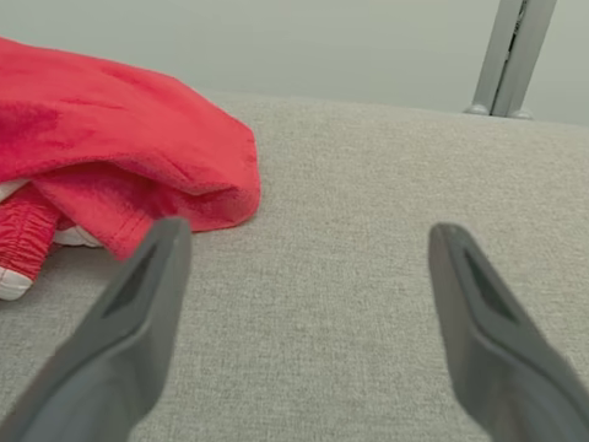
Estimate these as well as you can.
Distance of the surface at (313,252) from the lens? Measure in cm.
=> ~32.0 centimeters
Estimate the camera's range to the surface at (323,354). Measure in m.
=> ~0.266 meters
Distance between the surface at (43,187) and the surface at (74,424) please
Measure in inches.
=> ~8.8 inches
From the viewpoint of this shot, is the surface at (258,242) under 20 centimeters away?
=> No
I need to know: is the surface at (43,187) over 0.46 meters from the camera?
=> No
